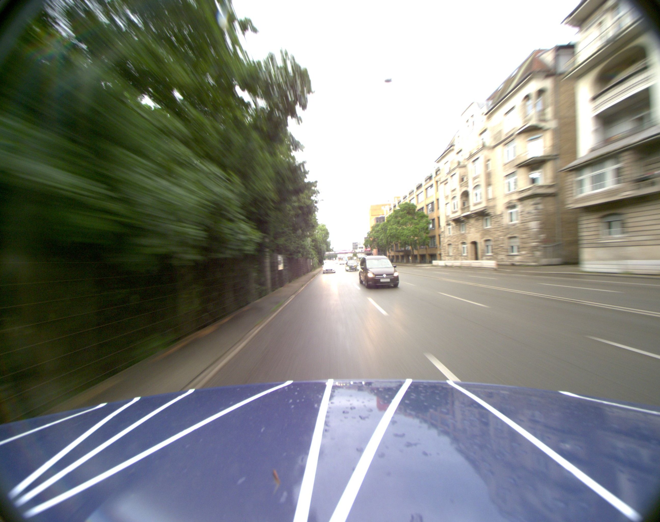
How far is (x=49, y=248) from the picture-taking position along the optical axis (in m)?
2.06

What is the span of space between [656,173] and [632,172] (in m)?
0.95

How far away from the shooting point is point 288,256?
16.9 meters

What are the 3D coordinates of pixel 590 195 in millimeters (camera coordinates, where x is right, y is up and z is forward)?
(18236, 4781, 16291)

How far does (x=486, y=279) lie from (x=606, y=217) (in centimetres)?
1050

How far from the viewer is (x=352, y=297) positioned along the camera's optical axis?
10523 mm

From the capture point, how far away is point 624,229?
1562cm

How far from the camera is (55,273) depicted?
289 cm

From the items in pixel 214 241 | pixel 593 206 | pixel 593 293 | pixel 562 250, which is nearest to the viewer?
pixel 214 241

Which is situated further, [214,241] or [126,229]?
[214,241]

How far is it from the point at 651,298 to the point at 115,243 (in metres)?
14.0

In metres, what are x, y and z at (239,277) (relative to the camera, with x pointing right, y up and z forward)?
(-3.22, -0.48, 8.13)

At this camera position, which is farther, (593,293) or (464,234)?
(464,234)

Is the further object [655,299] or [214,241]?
[655,299]

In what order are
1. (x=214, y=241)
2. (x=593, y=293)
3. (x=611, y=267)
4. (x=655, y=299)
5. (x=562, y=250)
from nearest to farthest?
(x=214, y=241)
(x=655, y=299)
(x=593, y=293)
(x=611, y=267)
(x=562, y=250)

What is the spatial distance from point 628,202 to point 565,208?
7355mm

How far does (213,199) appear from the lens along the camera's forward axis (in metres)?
4.24

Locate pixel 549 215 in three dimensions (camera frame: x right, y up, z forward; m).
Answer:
(20.52, 4.50, 21.85)

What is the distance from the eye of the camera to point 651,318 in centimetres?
542

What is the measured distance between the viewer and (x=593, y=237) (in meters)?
17.1

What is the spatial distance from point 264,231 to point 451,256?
37.6 m

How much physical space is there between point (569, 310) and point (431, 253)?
52980 mm

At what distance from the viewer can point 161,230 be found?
9.59 ft
